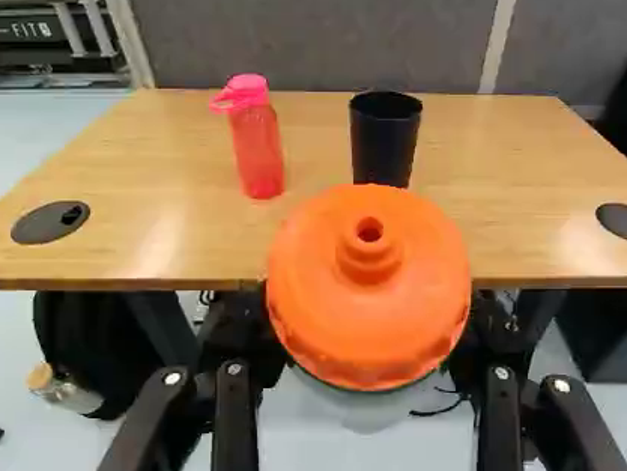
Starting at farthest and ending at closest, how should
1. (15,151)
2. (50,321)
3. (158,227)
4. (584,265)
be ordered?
(15,151), (50,321), (158,227), (584,265)

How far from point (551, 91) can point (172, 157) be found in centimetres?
93.1

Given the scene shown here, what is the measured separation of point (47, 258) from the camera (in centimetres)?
50.9

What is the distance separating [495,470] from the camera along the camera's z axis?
0.297 ft

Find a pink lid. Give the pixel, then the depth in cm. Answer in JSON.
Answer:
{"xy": [245, 89], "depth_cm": 46.7}

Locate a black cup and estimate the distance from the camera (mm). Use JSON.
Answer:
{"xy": [385, 145], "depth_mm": 408}

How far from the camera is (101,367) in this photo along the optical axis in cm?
94.3

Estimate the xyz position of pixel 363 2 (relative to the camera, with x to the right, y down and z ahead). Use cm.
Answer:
(11.1, -53.1, 77.4)

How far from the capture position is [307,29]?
82.5 cm

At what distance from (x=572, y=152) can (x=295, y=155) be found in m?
0.538

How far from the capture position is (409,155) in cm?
43.5

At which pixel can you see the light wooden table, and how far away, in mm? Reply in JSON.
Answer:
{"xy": [158, 191], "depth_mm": 603}

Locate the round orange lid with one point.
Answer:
(367, 288)

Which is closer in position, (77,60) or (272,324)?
(272,324)

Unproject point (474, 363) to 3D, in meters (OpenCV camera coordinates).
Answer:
(0.060, 0.048, 0.129)

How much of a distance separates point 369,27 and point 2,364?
4.706 ft

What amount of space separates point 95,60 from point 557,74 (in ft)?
10.543

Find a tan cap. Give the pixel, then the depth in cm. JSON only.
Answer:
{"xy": [41, 376], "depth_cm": 88.1}

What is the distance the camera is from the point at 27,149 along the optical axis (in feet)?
7.463

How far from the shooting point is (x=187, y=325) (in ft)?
3.099

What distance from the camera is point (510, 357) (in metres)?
0.122

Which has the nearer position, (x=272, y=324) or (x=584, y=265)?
(x=272, y=324)
